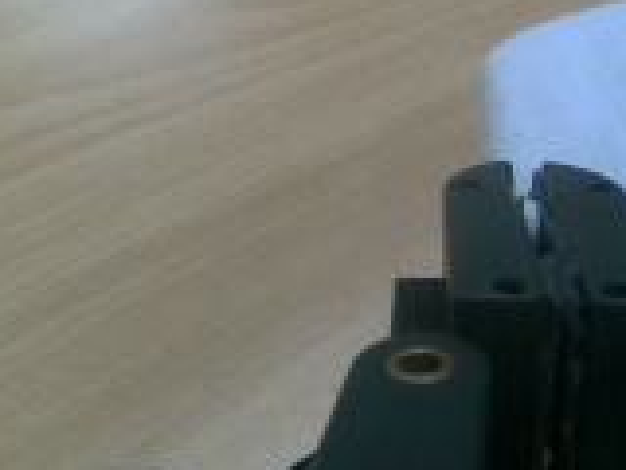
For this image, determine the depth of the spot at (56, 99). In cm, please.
~21.6 cm
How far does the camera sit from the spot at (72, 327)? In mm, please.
~182 mm
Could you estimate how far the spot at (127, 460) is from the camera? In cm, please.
~16.5 cm
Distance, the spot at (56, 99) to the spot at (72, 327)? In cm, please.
~6.2 cm
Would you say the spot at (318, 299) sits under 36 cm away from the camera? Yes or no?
Yes
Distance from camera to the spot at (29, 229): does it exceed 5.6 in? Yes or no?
Yes
